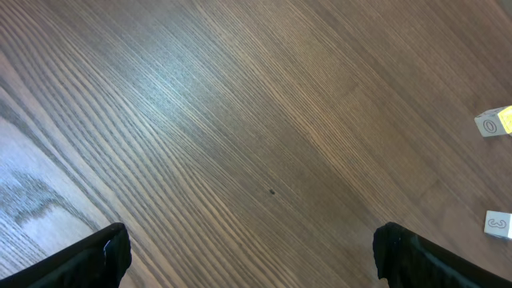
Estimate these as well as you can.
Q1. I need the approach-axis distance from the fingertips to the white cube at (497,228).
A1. 181 mm in the pointing direction.

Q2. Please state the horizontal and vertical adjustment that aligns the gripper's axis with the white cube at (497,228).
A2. The gripper should go 311 mm right and 171 mm down.

